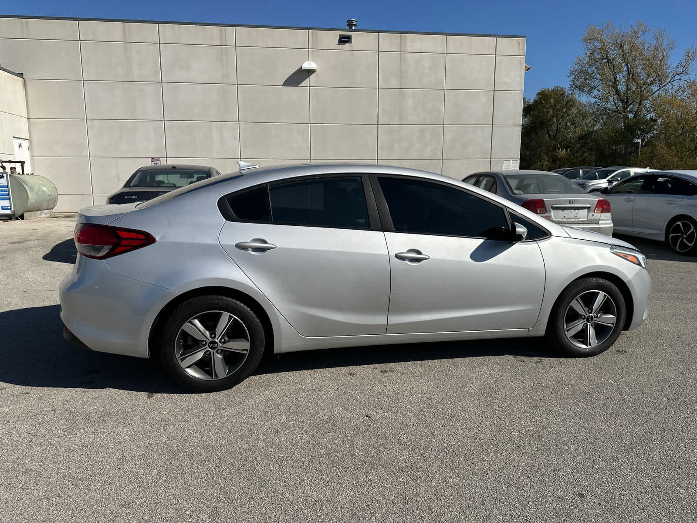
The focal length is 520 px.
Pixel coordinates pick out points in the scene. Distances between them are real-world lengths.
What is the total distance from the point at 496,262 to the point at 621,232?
26.1 feet

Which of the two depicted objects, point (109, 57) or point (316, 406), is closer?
point (316, 406)

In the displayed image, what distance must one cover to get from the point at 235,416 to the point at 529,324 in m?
2.39

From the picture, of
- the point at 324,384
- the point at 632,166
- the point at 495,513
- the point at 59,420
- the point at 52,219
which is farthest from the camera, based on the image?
the point at 632,166

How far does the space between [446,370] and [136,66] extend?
16903 millimetres

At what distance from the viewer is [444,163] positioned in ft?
62.4

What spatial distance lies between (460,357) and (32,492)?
312 cm

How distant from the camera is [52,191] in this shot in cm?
1535

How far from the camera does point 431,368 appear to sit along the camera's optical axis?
4.14m

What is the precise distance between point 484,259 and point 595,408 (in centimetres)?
126

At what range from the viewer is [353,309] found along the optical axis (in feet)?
12.4

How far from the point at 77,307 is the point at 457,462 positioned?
262cm

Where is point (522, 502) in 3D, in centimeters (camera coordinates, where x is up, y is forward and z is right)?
(-115, 248, 83)

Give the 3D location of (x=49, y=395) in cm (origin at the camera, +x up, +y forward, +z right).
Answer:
(-93, 360, -207)

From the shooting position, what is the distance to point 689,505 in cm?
244

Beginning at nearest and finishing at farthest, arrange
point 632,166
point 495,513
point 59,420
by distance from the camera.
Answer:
point 495,513 < point 59,420 < point 632,166

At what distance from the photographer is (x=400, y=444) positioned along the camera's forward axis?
300cm

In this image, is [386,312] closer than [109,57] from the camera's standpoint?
Yes

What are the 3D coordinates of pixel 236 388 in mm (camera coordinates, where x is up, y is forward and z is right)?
(-916, 3732, -804)

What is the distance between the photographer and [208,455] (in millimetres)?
2877

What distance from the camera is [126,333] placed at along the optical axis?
11.4ft

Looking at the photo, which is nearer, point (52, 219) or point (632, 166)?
point (52, 219)

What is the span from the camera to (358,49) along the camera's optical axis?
17922mm
